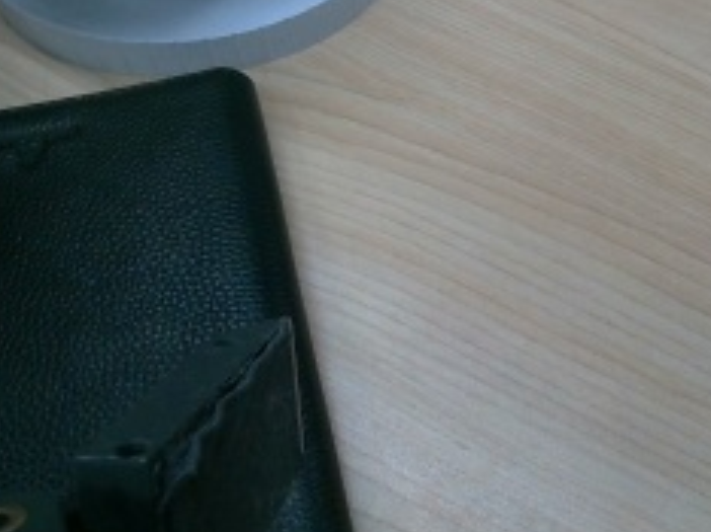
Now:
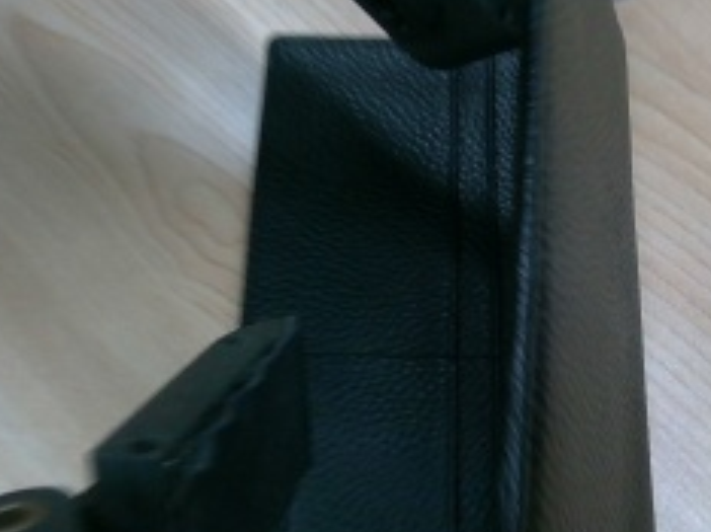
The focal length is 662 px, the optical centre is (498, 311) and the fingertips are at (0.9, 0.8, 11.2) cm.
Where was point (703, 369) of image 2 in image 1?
[441, 319]
